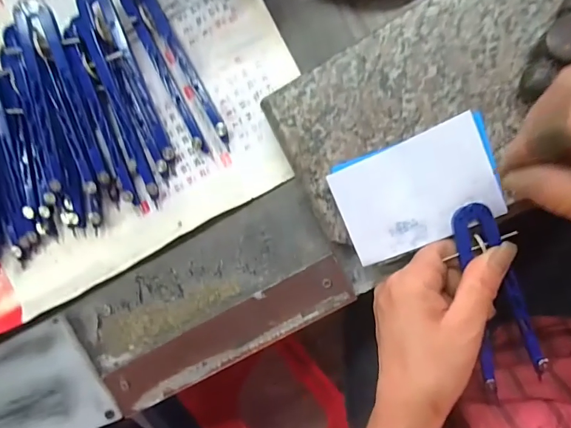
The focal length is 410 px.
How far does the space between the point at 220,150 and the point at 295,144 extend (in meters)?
0.062

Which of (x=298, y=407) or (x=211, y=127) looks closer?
(x=211, y=127)

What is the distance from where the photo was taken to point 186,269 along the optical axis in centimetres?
30.8

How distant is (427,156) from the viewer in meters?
0.249

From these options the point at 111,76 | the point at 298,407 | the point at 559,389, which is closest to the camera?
the point at 559,389

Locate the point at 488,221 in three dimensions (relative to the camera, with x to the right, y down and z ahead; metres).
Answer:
(0.124, 0.005, 0.242)

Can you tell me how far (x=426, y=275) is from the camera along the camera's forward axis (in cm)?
23.4

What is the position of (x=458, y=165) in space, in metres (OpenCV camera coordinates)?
(0.105, -0.028, 0.245)

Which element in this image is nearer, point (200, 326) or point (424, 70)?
point (424, 70)

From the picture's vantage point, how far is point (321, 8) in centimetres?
29.2

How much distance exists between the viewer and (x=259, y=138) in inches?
11.73

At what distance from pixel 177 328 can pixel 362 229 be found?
160 mm

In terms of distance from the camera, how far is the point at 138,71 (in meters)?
0.305

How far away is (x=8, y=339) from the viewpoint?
12.95 inches

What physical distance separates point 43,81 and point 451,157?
27.0 cm

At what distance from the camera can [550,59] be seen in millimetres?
224

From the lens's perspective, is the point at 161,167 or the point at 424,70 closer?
the point at 424,70

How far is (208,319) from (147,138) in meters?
0.137

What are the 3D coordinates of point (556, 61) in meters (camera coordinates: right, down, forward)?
(0.147, -0.081, 0.223)

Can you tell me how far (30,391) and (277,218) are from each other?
0.245 metres

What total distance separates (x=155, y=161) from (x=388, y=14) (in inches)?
7.38

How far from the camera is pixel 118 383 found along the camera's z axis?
0.313 metres

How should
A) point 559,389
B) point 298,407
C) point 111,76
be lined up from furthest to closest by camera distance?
point 298,407 > point 111,76 > point 559,389
